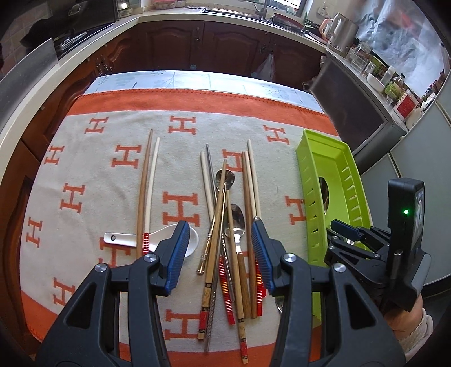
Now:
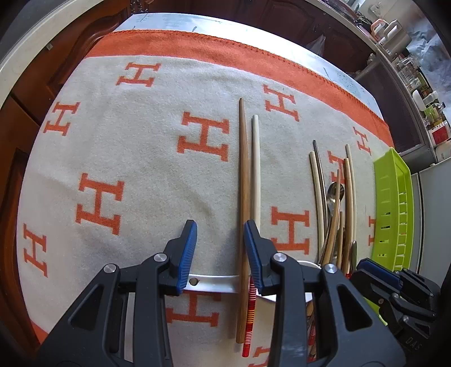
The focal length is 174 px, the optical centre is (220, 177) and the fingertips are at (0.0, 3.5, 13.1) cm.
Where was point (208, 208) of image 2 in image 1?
[123, 194]
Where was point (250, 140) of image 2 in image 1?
[153, 154]
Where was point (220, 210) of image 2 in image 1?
[130, 195]
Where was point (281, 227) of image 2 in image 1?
[170, 205]
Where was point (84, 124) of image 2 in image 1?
[66, 157]
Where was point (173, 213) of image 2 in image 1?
[106, 198]
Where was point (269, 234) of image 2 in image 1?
[160, 209]
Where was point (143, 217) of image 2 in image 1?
[92, 202]
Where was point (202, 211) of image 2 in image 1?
[120, 196]
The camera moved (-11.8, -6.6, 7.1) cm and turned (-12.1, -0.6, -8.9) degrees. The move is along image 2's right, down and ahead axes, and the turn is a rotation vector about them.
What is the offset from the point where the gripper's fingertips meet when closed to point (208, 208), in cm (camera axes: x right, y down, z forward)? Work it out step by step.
In image 1: (123, 194)
Lens distortion: too large to triangulate
Depth ~ 13.7 cm
Right of the camera = (x - centre x) * depth / focal length = (208 - 220) * 13.7 / 174 = -0.9 cm
Down from the camera = (y - centre y) * depth / focal length = (208 - 177) * 13.7 / 174 = 2.4 cm
From the fingertips = (right, down, depth) - fingertips = (-0.9, 2.4, 13.7) - (0.0, 3.5, 13.1) = (-0.9, -1.1, 0.6) cm
Is that point where the fingertips would close? maybe
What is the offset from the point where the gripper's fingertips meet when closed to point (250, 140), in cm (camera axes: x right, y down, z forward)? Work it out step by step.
In image 1: (153, 154)
Lens distortion: too large to triangulate
Depth ~ 16.4 cm
Right of the camera = (x - centre x) * depth / focal length = (250 - 220) * 16.4 / 174 = 2.8 cm
Down from the camera = (y - centre y) * depth / focal length = (140 - 177) * 16.4 / 174 = -3.5 cm
From the fingertips = (right, down, depth) - fingertips = (2.8, -3.5, 16.4) - (0.0, 3.5, 13.1) = (2.8, -7.0, 3.3) cm
Is that point where the fingertips would close? no
